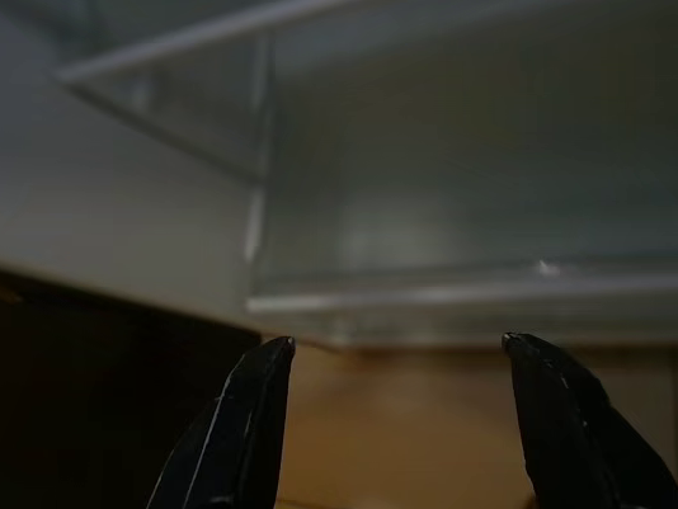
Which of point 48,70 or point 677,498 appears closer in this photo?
point 677,498

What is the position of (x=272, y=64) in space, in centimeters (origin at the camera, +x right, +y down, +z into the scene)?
(-7.2, -20.9, 56.3)

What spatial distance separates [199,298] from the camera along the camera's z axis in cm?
46.1

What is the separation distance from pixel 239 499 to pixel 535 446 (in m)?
0.055

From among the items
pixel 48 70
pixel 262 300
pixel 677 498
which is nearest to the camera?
pixel 677 498

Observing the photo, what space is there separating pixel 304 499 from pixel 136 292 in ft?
1.546

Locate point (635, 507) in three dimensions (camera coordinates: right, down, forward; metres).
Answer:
(0.038, 0.032, 0.064)

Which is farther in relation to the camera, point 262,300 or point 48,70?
point 262,300

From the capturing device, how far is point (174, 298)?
1.422 feet

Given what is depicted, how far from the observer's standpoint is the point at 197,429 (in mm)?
79

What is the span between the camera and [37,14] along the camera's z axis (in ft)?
1.078

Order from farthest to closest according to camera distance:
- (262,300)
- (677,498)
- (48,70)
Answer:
(262,300)
(48,70)
(677,498)

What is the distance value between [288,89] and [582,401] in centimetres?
53.8

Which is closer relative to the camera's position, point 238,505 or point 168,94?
point 238,505

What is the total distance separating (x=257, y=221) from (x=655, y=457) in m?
0.482

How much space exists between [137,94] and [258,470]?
1.264 ft

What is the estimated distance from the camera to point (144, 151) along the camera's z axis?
405mm

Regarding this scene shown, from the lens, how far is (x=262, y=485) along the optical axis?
0.079 meters

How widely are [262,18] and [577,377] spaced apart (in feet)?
0.827

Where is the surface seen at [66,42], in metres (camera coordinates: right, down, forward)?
(-0.181, -0.141, 0.346)

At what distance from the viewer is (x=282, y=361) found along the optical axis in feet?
0.323

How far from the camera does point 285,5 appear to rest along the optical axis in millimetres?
261

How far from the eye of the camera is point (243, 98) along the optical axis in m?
0.529
